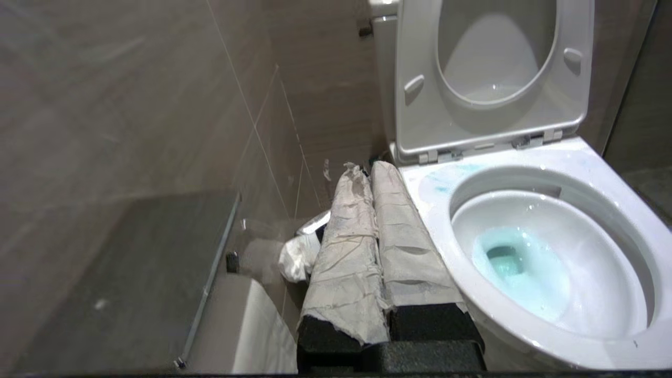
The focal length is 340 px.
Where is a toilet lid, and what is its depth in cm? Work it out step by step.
Position in the image: (493, 61)
Opposite edges: (396, 81), (589, 81)
Span in the image = 589 − 396 = 193 px
Physical span ≈ 37.7 cm
Distance = focal length × physical span ÷ span in the image = 340 × 37.7 ÷ 193 = 66.4 cm
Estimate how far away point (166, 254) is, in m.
0.28
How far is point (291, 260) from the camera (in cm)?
76.3
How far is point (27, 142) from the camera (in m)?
0.23
